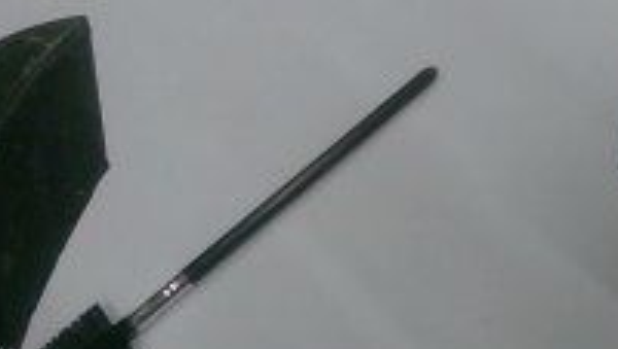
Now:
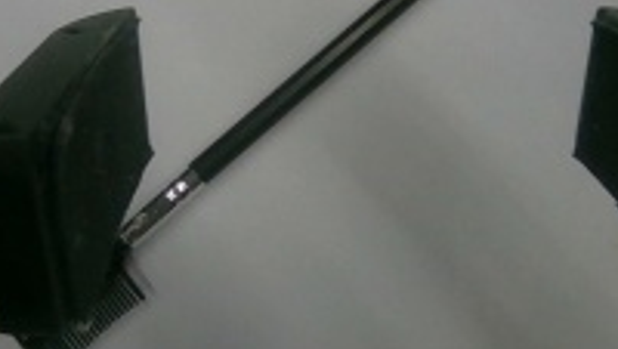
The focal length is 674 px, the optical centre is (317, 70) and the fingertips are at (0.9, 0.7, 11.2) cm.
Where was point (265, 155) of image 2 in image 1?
[245, 261]
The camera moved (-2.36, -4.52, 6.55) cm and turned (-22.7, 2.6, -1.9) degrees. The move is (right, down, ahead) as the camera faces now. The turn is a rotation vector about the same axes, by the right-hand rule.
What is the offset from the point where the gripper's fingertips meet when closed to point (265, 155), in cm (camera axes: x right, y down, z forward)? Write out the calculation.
Match in image 1: (245, 261)
Lens distortion: small
Corrected for the turn = (245, 261) rotated by (22.7, -2.6, 1.9) degrees = (214, -14)
Parallax in y = -14 − 155 = -169 px
Pixels from centre = -14 − 70 = -84 px
Depth = (focal length × move down − pixels from centre × move ahead) ÷ parallax = (674 × (-4.52) − (-84) × 6.55) ÷ (-169) = (-3046.48 − (-550.2)) ÷ (-169) = -2496.28 ÷ (-169) = 14.8 cm
Right of the camera = (x − centre x) × depth ÷ focal length = (265 − 317) × 14.8 ÷ 674 = -1.1 cm
Down from the camera = (y − centre y) × depth ÷ focal length = (155 − 70) × 14.8 ÷ 674 = 1.9 cm
From the fingertips = (right, down, depth) − fingertips = (-1.1, 1.9, 14.8) − (0.9, 0.7, 11.2) = (-2.0, 1.2, 3.6) cm
If I closed now, would that point be between the fingertips? no
